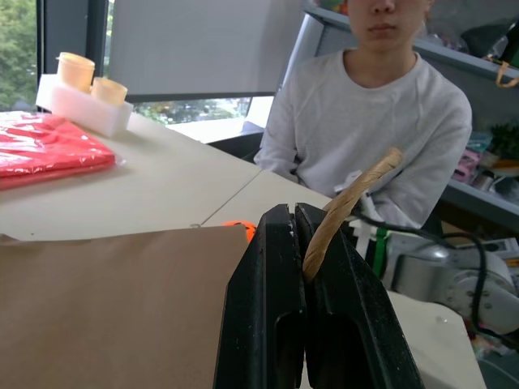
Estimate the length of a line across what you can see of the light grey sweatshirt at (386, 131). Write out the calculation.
True size ≈ 47.2 cm
Opposite edges: (283, 88), (458, 162)
Apparent size = √((458 - 283)² + (162 - 88)²) = 190 px
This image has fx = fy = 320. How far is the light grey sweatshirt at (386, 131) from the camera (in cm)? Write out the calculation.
Depth = focal length × true size / apparent size = 320 × 47.2 / 190 = 79.5 cm
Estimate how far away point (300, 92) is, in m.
0.839
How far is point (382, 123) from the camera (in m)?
0.737
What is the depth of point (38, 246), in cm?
31.0
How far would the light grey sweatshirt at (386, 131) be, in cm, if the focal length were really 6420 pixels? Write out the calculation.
Depth = focal length × true size / apparent size = 6420 × 47.2 / 190 = 1594.9 cm
